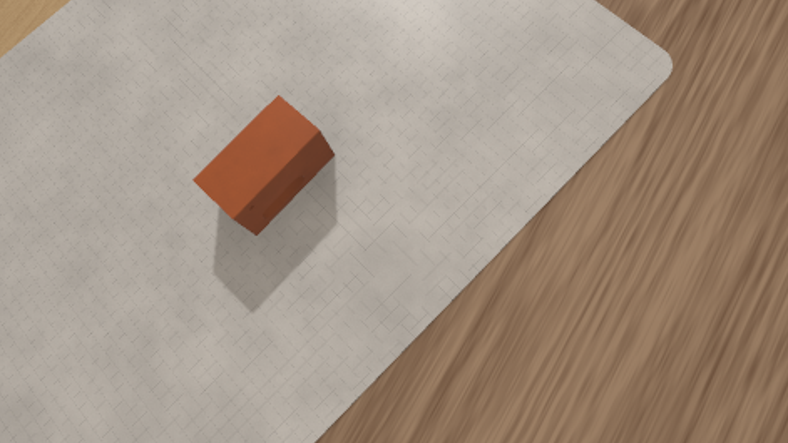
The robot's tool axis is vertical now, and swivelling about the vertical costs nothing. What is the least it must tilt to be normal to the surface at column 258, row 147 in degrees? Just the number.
0
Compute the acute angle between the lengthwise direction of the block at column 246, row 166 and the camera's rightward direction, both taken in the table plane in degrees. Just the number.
47
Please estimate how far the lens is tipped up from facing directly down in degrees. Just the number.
17
